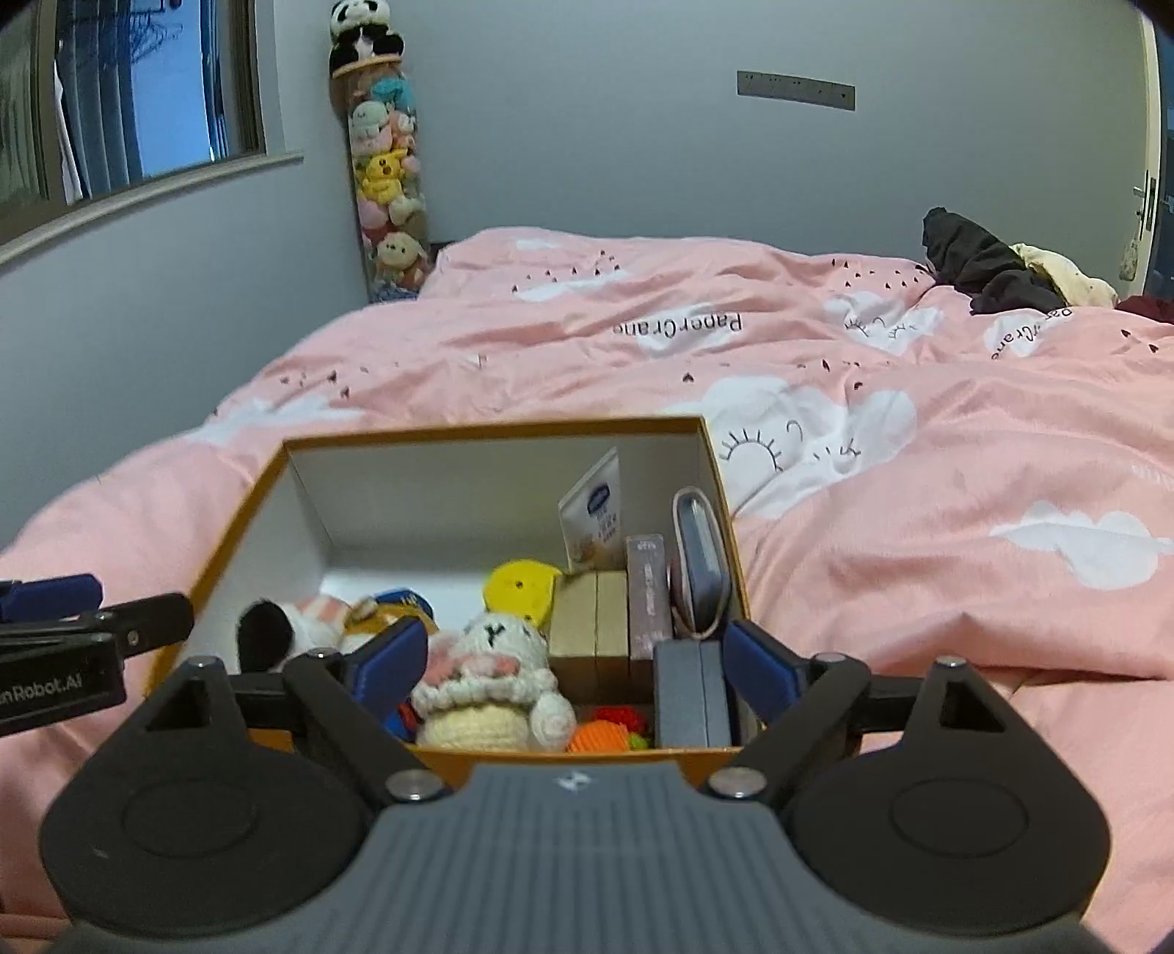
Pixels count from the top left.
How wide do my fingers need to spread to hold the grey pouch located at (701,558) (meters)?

Approx. 0.026 m.

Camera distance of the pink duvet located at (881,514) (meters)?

Approx. 0.292 m.

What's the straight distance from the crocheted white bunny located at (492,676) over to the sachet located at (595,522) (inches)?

Approx. 4.3 in.

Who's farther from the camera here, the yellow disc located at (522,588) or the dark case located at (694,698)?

The yellow disc.

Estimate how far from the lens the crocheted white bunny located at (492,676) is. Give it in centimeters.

Approx. 25.5 cm.

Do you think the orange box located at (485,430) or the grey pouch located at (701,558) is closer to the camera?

The grey pouch.

